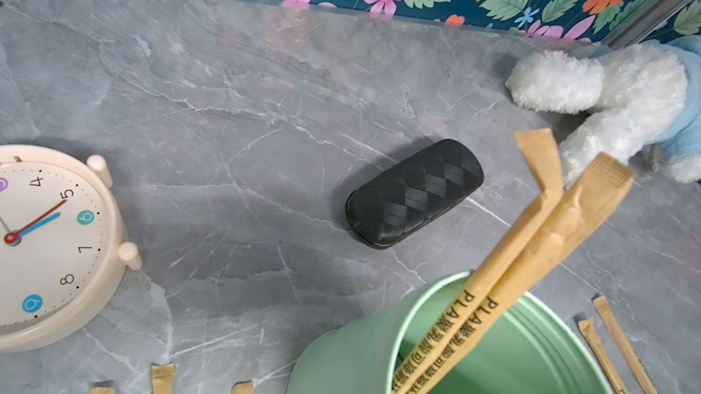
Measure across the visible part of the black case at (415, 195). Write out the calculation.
Real span ~ 5.8 cm
Edge pixels: (396, 164), (431, 221)
Span in the image = sqrt((431 - 396)**2 + (221 - 164)**2) = 67 px
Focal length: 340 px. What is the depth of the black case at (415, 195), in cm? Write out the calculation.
Distance = focal length * real span / span in the image = 340 * 5.8 / 67 = 29.4 cm
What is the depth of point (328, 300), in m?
0.28
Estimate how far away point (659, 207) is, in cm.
45.3
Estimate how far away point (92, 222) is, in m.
0.23
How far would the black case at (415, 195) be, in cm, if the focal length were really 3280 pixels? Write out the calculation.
Distance = focal length * real span / span in the image = 3280 * 5.8 / 67 = 283.9 cm
